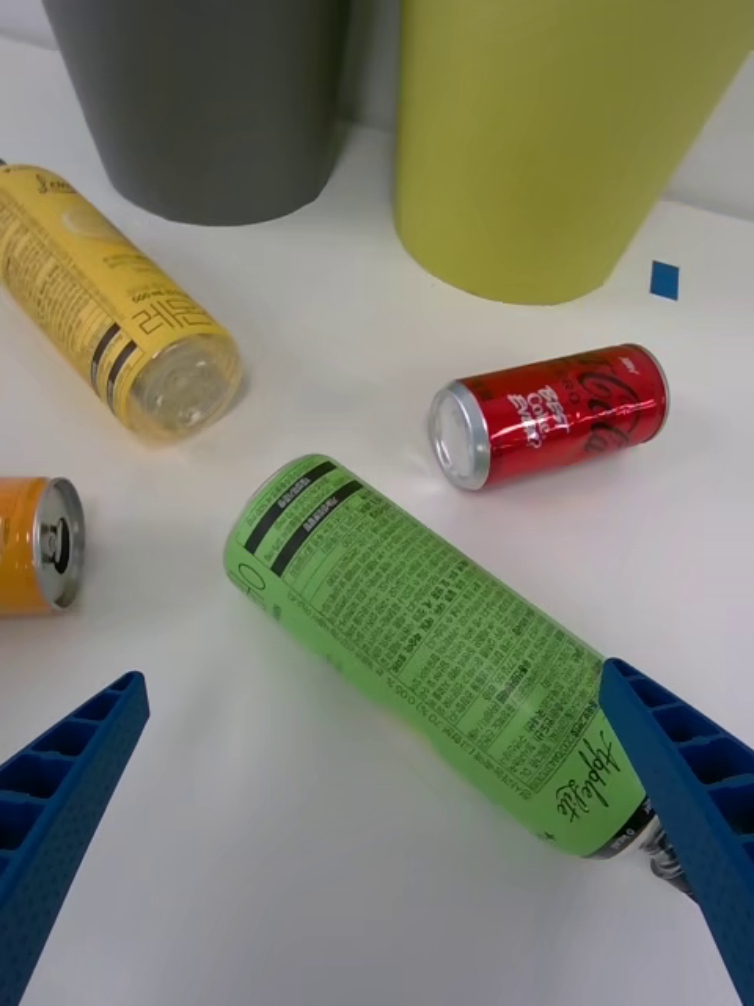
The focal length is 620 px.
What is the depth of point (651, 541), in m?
0.301
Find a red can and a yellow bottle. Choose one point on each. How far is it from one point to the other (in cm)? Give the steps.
Red can: at (479, 431), depth ≈ 26.5 cm
Yellow bottle: at (156, 357), depth ≈ 25.3 cm
Gap in the image plane ≈ 13.8 cm
Depth gap = 26.5 - 25.3 = 1.2 cm
Total distance = √(gap in the image plane² + depth gap²) = √(13.8² + 1.2²) = 13.9 cm
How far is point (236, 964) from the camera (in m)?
0.197
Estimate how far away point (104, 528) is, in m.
0.274
